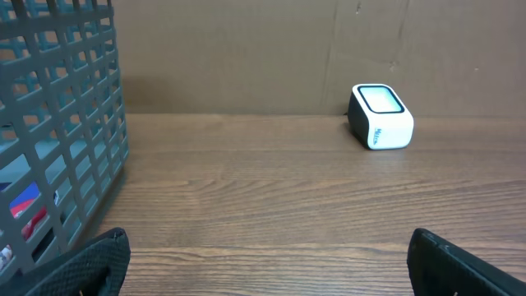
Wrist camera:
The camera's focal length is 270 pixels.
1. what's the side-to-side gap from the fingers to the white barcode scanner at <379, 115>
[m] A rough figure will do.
Right 0.20 m
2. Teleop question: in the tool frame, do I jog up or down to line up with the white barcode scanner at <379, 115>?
Down
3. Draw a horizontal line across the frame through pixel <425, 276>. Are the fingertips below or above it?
Above
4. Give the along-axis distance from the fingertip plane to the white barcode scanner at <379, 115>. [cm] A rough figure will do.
Roughly 38 cm
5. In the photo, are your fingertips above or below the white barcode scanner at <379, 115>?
Below
